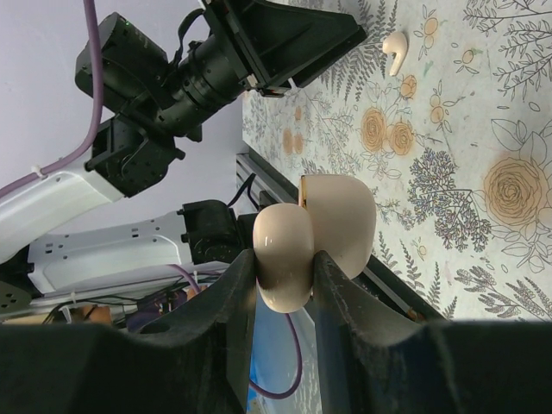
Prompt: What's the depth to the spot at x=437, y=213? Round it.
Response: Roughly 27cm from the viewpoint.

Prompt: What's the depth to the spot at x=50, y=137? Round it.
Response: Roughly 71cm from the viewpoint.

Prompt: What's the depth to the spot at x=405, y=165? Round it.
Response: Roughly 29cm from the viewpoint.

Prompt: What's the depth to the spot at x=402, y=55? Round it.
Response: Roughly 28cm from the viewpoint.

